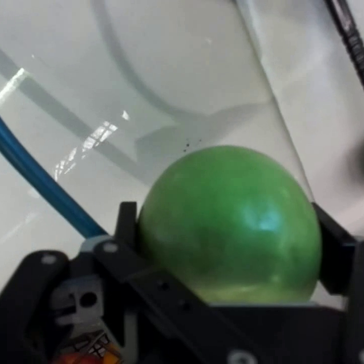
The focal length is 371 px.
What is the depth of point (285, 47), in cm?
17.0
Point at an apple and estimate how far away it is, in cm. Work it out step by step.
Pixel: (230, 225)
Endpoints: (139, 225), (318, 225)
Size in pixels = 318 - 139 = 179 px
True size ≈ 6.4 cm
Distance = focal length · true size / size in pixels = 371 · 6.4 / 179 = 13.3 cm
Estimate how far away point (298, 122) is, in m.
0.20
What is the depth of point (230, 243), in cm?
12.0
